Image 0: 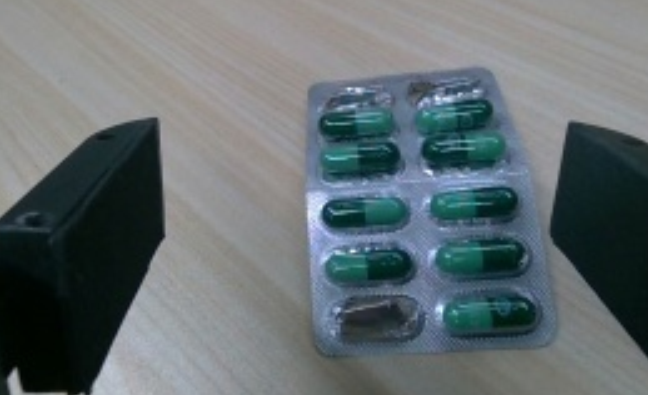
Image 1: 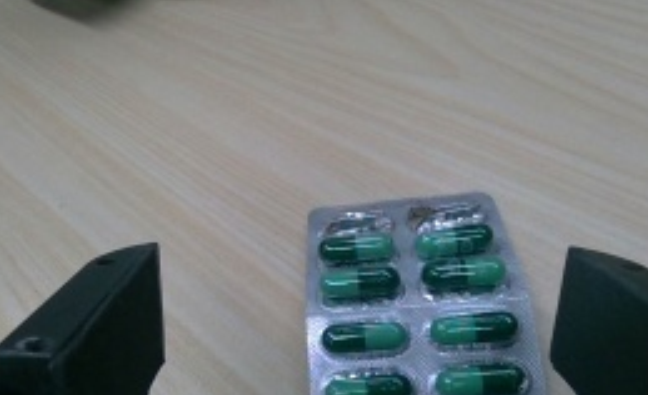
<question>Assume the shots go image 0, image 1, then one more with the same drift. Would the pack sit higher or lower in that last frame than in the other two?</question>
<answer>Lower</answer>
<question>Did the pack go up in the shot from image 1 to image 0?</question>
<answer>Yes</answer>
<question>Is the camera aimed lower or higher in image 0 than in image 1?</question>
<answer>Lower</answer>
